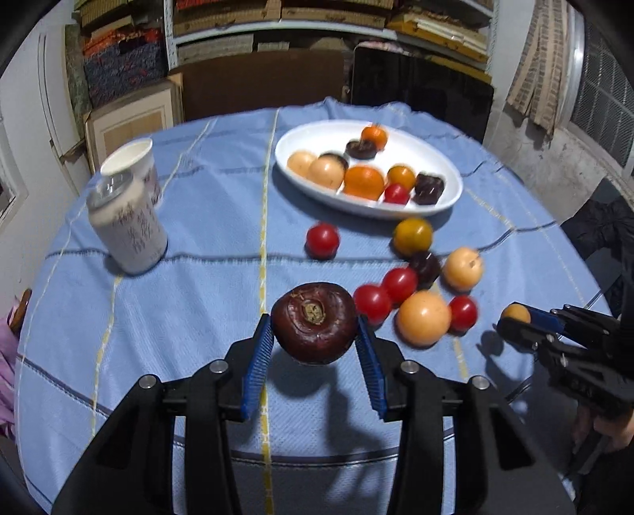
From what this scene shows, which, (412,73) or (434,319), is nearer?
(434,319)

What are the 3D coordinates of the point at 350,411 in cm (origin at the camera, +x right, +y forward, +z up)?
(2.5, 14.1, -10.1)

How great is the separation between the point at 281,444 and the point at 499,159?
1889 millimetres

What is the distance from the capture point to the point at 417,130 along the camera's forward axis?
1.554 feet

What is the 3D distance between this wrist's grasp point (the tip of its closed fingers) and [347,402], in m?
0.07

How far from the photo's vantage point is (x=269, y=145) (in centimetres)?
37.1

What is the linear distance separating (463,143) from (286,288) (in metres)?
0.53

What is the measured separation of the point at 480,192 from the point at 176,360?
17.57 inches

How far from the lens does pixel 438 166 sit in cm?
32.1

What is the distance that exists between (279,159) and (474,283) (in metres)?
0.25

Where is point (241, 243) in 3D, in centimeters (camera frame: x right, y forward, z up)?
(-7.0, 22.9, 1.7)

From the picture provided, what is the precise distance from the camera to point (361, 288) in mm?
176

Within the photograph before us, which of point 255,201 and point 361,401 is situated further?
point 255,201

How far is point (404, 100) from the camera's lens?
40.55 inches

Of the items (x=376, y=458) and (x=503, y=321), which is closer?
(x=376, y=458)

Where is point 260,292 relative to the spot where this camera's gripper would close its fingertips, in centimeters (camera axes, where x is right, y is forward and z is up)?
(-4.4, 6.7, 0.9)

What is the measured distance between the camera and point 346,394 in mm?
149

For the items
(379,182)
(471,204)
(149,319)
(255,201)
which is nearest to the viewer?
(149,319)

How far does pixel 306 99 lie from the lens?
105.6 centimetres

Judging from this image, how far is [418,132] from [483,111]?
48.91 inches

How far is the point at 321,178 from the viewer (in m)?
0.24

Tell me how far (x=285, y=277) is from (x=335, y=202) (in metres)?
0.09

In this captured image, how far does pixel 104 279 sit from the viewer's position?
0.19 metres

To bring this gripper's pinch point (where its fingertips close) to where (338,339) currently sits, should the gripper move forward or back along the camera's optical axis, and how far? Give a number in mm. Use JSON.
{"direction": "back", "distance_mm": 23}

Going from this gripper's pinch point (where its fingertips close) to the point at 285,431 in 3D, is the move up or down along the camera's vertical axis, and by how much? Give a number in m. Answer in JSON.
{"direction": "down", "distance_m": 0.077}

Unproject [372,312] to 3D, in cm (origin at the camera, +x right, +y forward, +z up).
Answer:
(4.2, 16.5, -3.6)

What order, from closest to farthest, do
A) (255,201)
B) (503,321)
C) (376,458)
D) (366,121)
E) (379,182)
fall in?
(376,458) → (503,321) → (379,182) → (255,201) → (366,121)
